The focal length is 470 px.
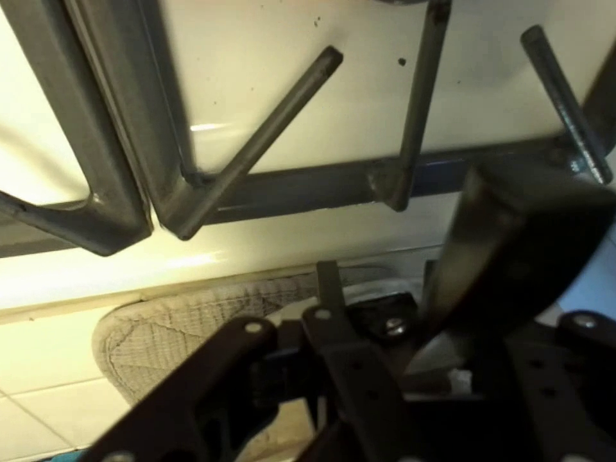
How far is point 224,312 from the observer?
27.2 centimetres

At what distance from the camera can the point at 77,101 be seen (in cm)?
17.0

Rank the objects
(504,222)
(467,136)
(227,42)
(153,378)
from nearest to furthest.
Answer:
1. (504,222)
2. (227,42)
3. (467,136)
4. (153,378)

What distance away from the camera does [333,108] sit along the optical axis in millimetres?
225

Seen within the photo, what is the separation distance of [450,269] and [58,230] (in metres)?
0.155

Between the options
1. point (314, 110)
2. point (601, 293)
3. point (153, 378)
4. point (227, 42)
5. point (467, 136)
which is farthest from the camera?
point (601, 293)

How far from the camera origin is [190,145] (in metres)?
0.228

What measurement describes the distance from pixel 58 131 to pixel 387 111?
153mm

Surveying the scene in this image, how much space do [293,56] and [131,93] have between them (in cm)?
7.3

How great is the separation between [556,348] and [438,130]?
5.72 inches

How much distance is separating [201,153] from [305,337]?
0.447 ft

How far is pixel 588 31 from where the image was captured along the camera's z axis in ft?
0.695

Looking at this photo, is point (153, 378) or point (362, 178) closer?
point (362, 178)

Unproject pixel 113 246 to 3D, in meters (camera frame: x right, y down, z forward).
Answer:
(-0.084, 0.007, 0.203)

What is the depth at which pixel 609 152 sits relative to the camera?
24.2 centimetres

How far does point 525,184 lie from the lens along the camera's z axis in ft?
0.276

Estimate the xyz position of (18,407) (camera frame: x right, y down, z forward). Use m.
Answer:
(-0.200, 0.122, 0.322)

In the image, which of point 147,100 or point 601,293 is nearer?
point 147,100

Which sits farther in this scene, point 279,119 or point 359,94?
point 359,94

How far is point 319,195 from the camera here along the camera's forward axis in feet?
0.746

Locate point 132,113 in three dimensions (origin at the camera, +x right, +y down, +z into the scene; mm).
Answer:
(-66, -44, 176)

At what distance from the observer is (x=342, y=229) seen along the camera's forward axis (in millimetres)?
251

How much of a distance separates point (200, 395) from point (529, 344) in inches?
2.85
